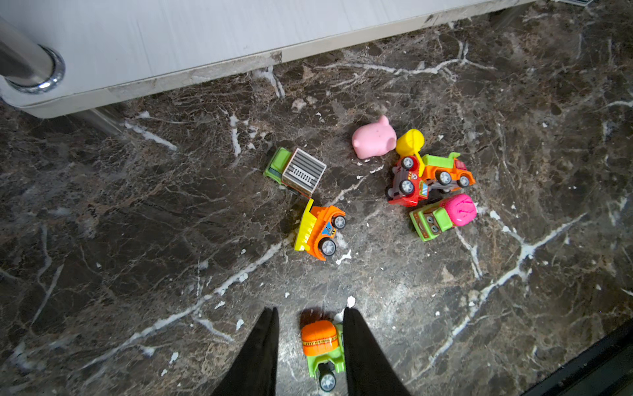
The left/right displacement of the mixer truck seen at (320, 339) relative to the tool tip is 0.8cm right.
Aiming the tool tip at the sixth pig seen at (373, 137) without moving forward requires 5.9cm right and 3.6cm up.
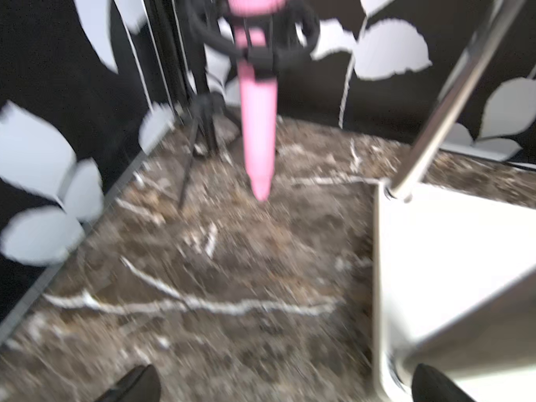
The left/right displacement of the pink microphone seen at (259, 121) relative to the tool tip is 2.3cm left.
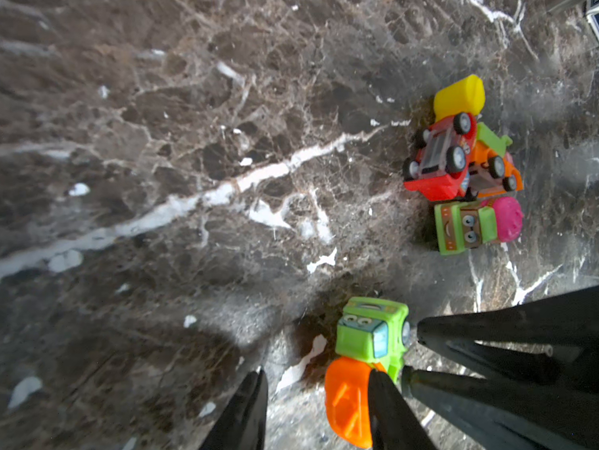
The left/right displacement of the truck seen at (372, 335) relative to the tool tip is 2.2cm right.
